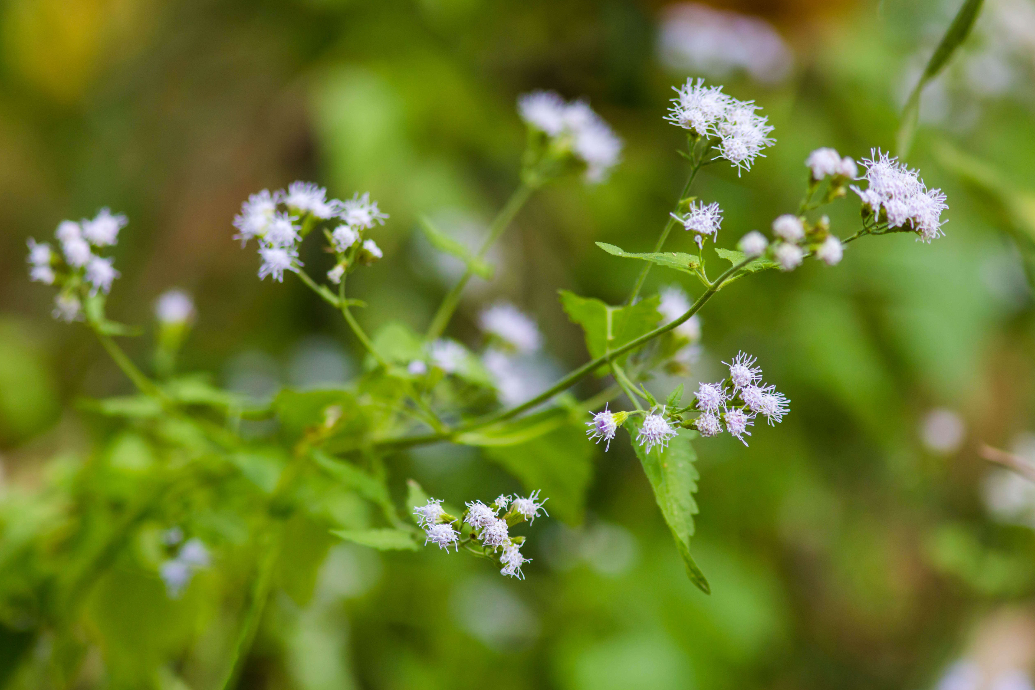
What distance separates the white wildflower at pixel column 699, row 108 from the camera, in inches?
6.9

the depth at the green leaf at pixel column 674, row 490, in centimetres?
16.1

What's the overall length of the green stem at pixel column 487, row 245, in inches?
1.6

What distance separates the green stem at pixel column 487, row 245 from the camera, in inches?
8.9

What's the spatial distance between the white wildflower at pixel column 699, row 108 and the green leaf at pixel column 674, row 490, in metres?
0.065

